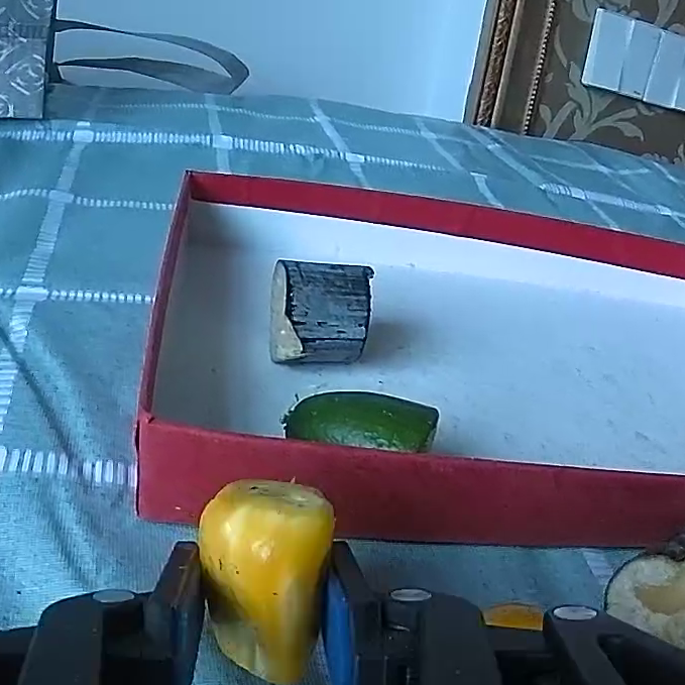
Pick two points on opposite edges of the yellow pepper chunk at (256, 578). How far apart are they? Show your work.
Physical size ≈ 2.1 cm
Edge pixels: (202, 570), (319, 589)
Size in pixels = √((319 - 202)² + (589 - 570)²) = 119 px
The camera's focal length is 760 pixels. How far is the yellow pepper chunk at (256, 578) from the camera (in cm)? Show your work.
Depth = focal length × physical size / size in pixels = 760 × 2.1 / 119 = 13.4 cm
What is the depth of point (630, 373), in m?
0.30
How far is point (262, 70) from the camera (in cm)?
72.9
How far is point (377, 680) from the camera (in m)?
0.10
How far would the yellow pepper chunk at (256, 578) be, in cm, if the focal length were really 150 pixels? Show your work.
Depth = focal length × physical size / size in pixels = 150 × 2.1 / 119 = 2.6 cm
